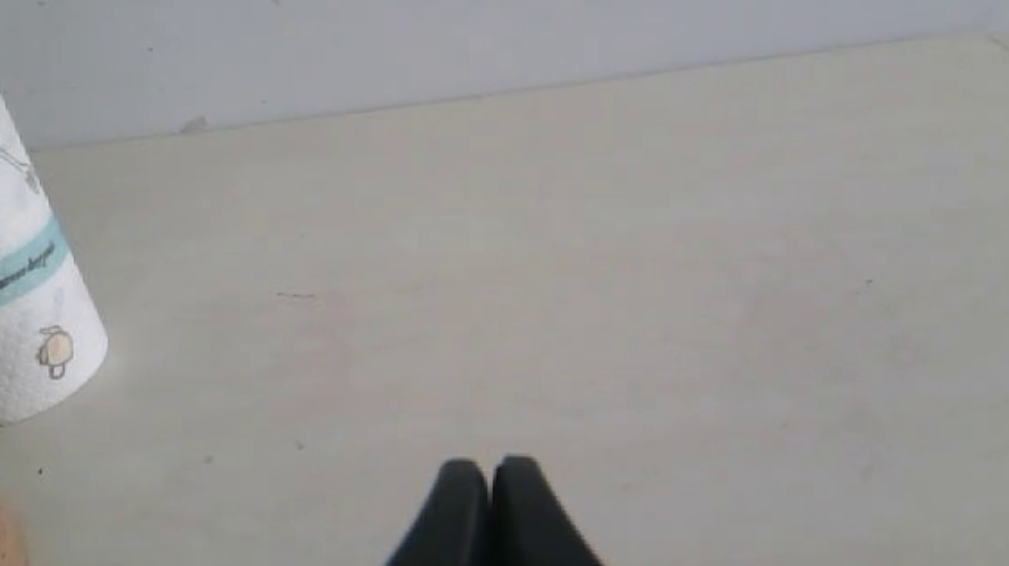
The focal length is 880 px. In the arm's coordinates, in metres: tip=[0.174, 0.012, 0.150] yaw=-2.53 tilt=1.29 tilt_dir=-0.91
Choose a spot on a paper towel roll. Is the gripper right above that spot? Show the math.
Paper towel roll: pixel (13, 327)
Where the gripper would land: below the image
Offset right in the image ≈ -0.233 m
Offset up in the image ≈ 0.233 m
Image right, in the arm's axes = (cos(yaw), sin(yaw)) = (cos(-2.53), sin(-2.53)) = (-0.819, -0.574)
Image up, in the arm's axes = (-sin(yaw), cos(yaw)) = (0.574, -0.819)
Move = offset right · image right + offset up · image up = -0.233 · (-0.819, -0.574) + 0.233 · (0.574, -0.819) = (0.325, -0.057) m
Goal = tip + move = (0.174, 0.012) + (0.325, -0.057) = (0.499, -0.045) m
Length of the move = √(0.325² + (-0.057)²) = 0.330 m
Lined up (within 0.02 m)? 0.330 ≥ 0.02, so no
